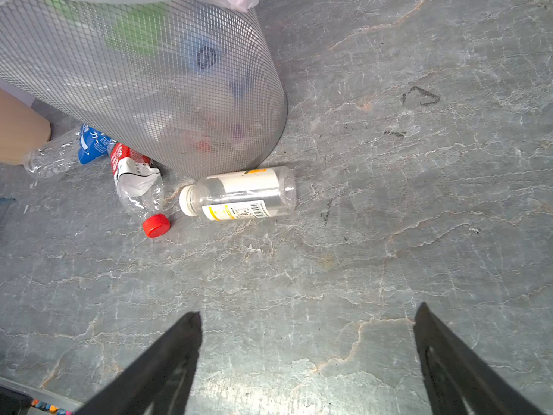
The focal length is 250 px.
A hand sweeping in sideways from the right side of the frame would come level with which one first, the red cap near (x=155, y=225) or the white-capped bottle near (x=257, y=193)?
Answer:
the white-capped bottle
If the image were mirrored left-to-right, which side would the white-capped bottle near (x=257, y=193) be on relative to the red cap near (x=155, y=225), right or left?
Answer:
left
